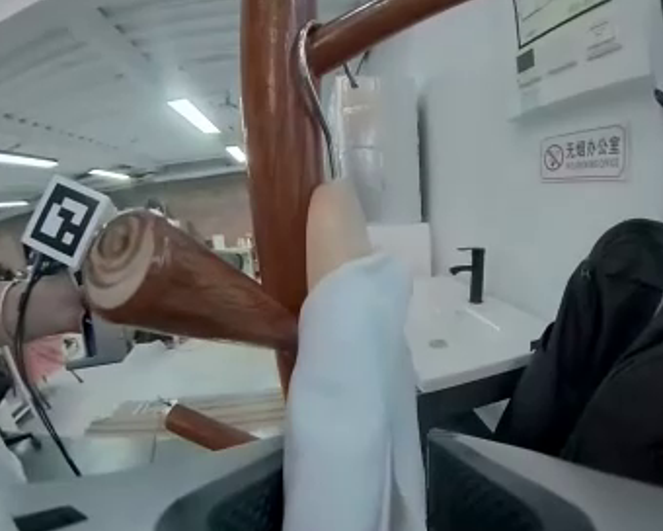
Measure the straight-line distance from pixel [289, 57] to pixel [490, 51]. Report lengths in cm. 98.1 cm
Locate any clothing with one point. [346, 424]
